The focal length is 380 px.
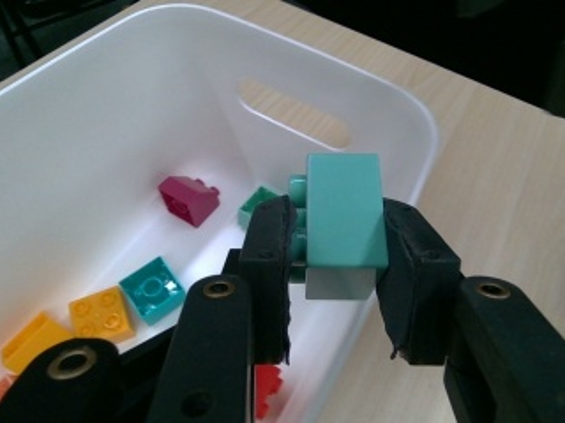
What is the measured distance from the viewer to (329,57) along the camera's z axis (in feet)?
0.658

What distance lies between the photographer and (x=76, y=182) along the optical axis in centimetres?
23.6

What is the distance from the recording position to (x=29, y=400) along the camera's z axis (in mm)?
50

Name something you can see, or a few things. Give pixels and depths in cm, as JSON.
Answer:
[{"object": "white bin", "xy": [421, 124], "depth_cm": 18.4}, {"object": "teal brick", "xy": [343, 210], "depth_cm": 9.1}]

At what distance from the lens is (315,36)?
1.522 ft

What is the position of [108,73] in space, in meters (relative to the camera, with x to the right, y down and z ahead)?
(-0.097, -0.078, 0.218)

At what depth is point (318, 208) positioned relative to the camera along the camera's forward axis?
9.1 centimetres

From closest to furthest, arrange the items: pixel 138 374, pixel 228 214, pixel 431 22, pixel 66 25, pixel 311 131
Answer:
pixel 138 374 → pixel 228 214 → pixel 311 131 → pixel 431 22 → pixel 66 25

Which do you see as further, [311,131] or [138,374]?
[311,131]

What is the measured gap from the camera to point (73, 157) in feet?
0.743

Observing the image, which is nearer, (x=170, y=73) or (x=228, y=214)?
(x=170, y=73)

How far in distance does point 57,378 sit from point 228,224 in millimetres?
258

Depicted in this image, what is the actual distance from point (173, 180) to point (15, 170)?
0.110 meters

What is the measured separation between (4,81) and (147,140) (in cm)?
24.6

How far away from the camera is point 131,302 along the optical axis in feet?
0.829

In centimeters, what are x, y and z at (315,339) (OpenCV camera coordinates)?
(2.2, 8.7, 25.9)

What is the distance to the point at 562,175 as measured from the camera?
1.184 feet

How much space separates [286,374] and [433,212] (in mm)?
187
